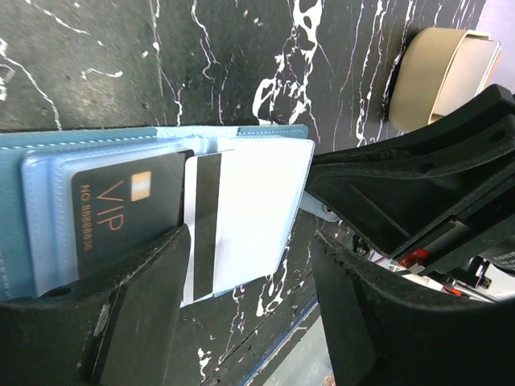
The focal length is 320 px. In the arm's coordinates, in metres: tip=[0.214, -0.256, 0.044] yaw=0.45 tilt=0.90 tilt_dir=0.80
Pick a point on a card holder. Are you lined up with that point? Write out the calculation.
Card holder: pixel (32, 161)
Going straight down, the gripper lands at: (219, 218)
Error right in the image ≈ -0.065 m
Error up in the image ≈ 0.057 m
Image right, in the arm's axes = (cos(yaw), sin(yaw)) = (cos(0.45), sin(0.45)) = (0.900, 0.435)
Image up, in the arm's axes = (-sin(yaw), cos(yaw)) = (-0.435, 0.900)
Move = error right × image right + error up × image up = -0.065 × (0.900, 0.435) + 0.057 × (-0.435, 0.900) = (-0.083, 0.023) m
New position = tip + move = (0.214, -0.256) + (-0.083, 0.023) = (0.131, -0.233) m
Distance to move = √((-0.083)² + 0.023²) = 0.086 m
Lined up (within 0.02 m)? 0.086 ≥ 0.02, so no
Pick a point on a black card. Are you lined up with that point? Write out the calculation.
Black card: pixel (121, 212)
Going straight down, the gripper lands at: (219, 218)
Error right in the image ≈ -0.045 m
Error up in the image ≈ 0.028 m
Image right, in the arm's axes = (cos(yaw), sin(yaw)) = (cos(0.45), sin(0.45)) = (0.900, 0.435)
Image up, in the arm's axes = (-sin(yaw), cos(yaw)) = (-0.435, 0.900)
Move = error right × image right + error up × image up = -0.045 × (0.900, 0.435) + 0.028 × (-0.435, 0.900) = (-0.053, 0.006) m
New position = tip + move = (0.214, -0.256) + (-0.053, 0.006) = (0.161, -0.250) m
Distance to move = √((-0.053)² + 0.006²) = 0.053 m
Lined up (within 0.02 m)? 0.053 ≥ 0.02, so no
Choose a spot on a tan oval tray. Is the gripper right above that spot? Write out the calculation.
Tan oval tray: pixel (434, 76)
Going straight down, the gripper lands at: (219, 218)
Error right in the image ≈ 0.238 m
Error up in the image ≈ 0.031 m
Image right, in the arm's axes = (cos(yaw), sin(yaw)) = (cos(0.45), sin(0.45)) = (0.900, 0.435)
Image up, in the arm's axes = (-sin(yaw), cos(yaw)) = (-0.435, 0.900)
Move = error right × image right + error up × image up = 0.238 × (0.900, 0.435) + 0.031 × (-0.435, 0.900) = (0.201, 0.131) m
New position = tip + move = (0.214, -0.256) + (0.201, 0.131) = (0.415, -0.125) m
Distance to move = √(0.201² + 0.131²) = 0.240 m
Lined up (within 0.02 m)? 0.240 ≥ 0.02, so no
